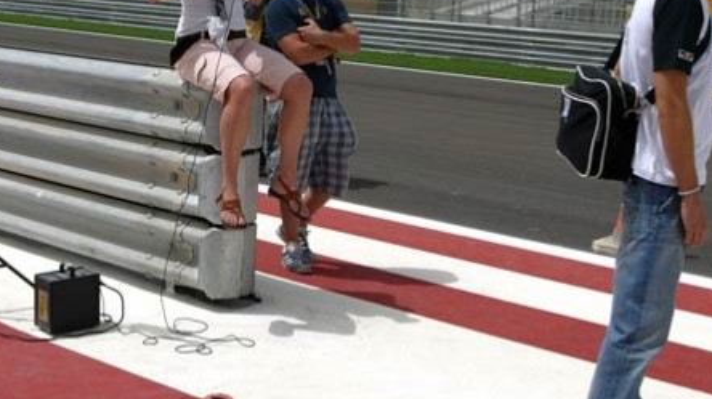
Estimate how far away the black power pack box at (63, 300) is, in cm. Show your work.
Opposite edges: (65, 264), (65, 336)
True span ≈ 28.5 cm
Span in the image = 336 - 264 = 72 px
Focal length ≈ 1220 px
Distance = focal length * true span / span in the image = 1220 * 28.5 / 72 = 482.9 cm
